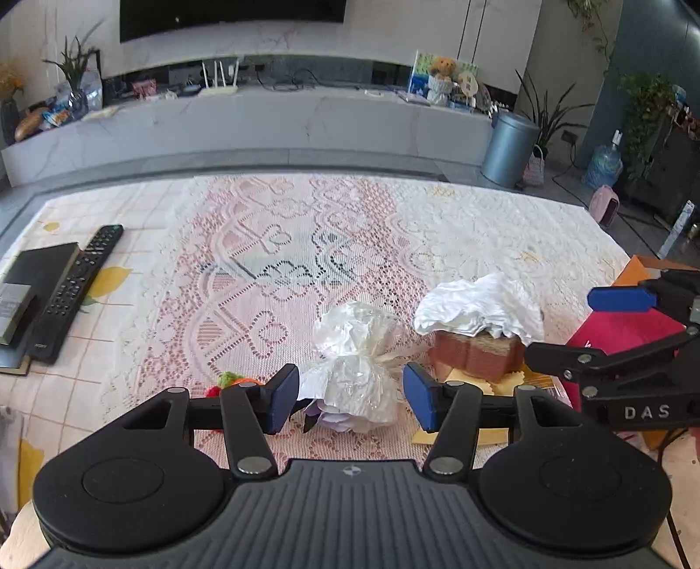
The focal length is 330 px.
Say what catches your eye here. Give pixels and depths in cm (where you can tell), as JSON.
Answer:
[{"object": "toy", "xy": [229, 379]}, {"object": "remote control", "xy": [74, 280], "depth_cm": 27.9}, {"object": "crinkled clear plastic bag", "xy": [355, 362]}, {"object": "black flat box", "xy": [34, 272]}]

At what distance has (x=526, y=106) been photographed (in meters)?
1.644

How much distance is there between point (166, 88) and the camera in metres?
1.331

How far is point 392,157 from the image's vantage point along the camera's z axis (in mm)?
1613

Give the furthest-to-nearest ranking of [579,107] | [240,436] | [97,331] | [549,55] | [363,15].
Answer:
1. [579,107]
2. [549,55]
3. [363,15]
4. [97,331]
5. [240,436]

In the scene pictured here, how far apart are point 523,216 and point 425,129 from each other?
125.2cm

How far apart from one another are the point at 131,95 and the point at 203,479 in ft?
7.006

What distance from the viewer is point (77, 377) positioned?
0.220 metres

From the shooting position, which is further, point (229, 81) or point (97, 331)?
point (229, 81)

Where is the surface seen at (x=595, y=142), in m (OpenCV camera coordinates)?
(1.919, -1.193, 1.825)

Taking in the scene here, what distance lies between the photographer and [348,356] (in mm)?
231

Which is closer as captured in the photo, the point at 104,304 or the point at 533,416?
the point at 533,416

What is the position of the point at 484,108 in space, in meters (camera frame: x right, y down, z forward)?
(0.776, -1.086, 1.573)

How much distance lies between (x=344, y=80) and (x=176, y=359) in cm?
179.0

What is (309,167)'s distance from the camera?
1.418 metres

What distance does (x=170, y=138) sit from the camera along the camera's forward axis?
1.346 metres

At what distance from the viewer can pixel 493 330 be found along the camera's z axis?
226mm

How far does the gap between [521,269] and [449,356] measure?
233 mm
